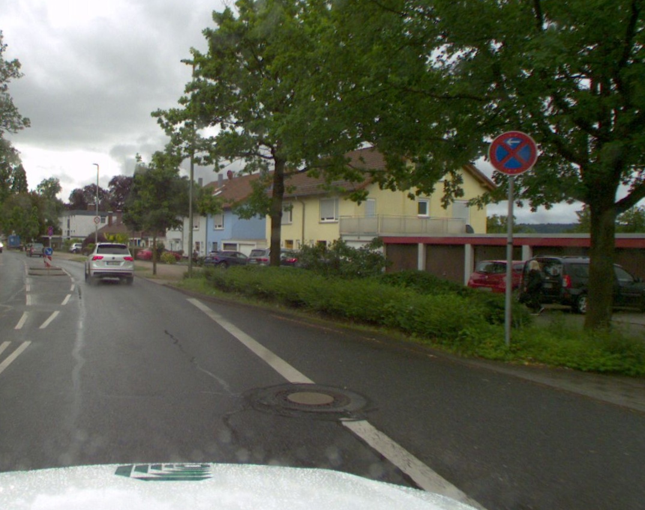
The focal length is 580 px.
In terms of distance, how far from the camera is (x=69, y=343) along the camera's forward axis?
840 centimetres

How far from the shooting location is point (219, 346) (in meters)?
8.79

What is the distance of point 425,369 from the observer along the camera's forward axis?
25.2 feet

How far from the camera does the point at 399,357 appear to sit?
8.41m

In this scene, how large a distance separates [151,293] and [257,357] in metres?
10.0

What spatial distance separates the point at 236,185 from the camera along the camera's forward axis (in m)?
55.1

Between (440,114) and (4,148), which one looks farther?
(4,148)

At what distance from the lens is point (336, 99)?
12.3m

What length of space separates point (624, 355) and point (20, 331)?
8964mm

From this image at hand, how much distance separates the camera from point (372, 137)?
543 inches

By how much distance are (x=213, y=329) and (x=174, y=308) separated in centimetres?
352

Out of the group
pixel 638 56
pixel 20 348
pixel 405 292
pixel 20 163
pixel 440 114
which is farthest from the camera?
pixel 20 163

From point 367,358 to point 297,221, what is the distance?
33.0m

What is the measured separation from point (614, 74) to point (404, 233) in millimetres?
21377

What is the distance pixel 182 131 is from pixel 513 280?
1229 cm

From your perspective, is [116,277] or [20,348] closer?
[20,348]

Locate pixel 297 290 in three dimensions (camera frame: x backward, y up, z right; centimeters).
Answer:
(-1263, -74, -63)

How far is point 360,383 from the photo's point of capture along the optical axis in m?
6.61

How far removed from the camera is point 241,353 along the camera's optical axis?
8.23m

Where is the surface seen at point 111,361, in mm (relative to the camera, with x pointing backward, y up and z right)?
(-7113, -1370, -2704)

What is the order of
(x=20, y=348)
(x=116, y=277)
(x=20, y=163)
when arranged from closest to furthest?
1. (x=20, y=348)
2. (x=116, y=277)
3. (x=20, y=163)

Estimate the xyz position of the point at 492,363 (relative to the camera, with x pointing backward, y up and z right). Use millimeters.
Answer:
(-8091, -1303, 1932)

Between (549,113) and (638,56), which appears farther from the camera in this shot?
(549,113)
